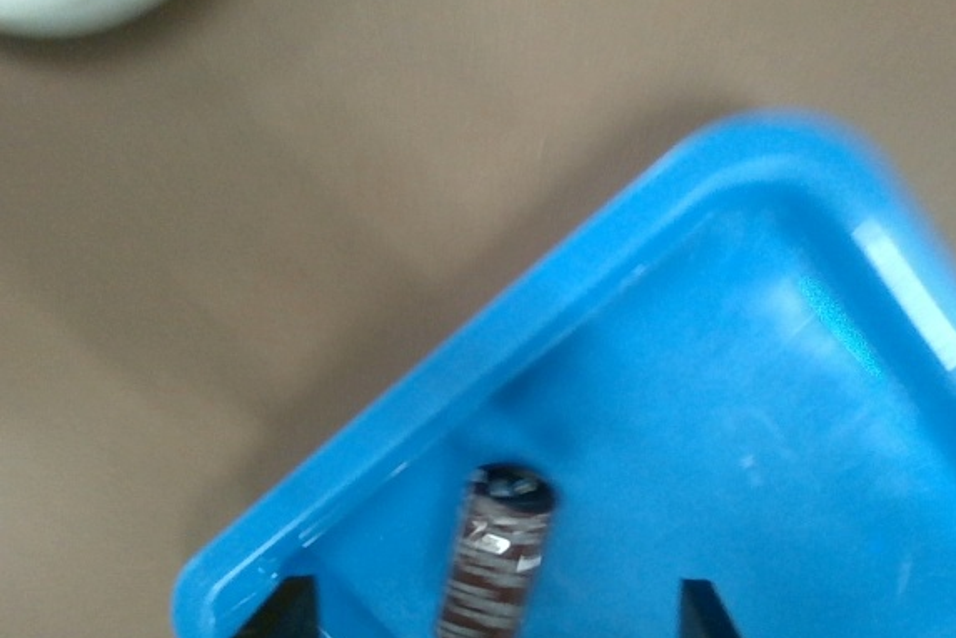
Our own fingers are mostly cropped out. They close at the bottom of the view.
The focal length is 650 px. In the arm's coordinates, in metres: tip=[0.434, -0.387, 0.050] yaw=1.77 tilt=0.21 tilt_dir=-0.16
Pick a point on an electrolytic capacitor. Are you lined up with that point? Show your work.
Electrolytic capacitor: pixel (496, 563)
Where the gripper would land: (515, 537)
Error right in the image ~ -0.007 m
Error up in the image ~ -0.009 m
Image right, in the arm's axes = (cos(yaw), sin(yaw)) = (cos(1.77), sin(1.77)) = (-0.198, 0.980)
Image up, in the arm's axes = (-sin(yaw), cos(yaw)) = (-0.980, -0.198)
Move = error right * image right + error up * image up = -0.007 * (-0.198, 0.980) + (-0.009) * (-0.980, -0.198) = (0.010, -0.005) m
Goal = tip + move = (0.434, -0.387) + (0.010, -0.005) = (0.444, -0.392) m
Length of the move = sqrt(0.010**2 + (-0.005)**2) = 0.011 m
Lined up (within 0.02 m)? 0.011 < 0.02, so yes
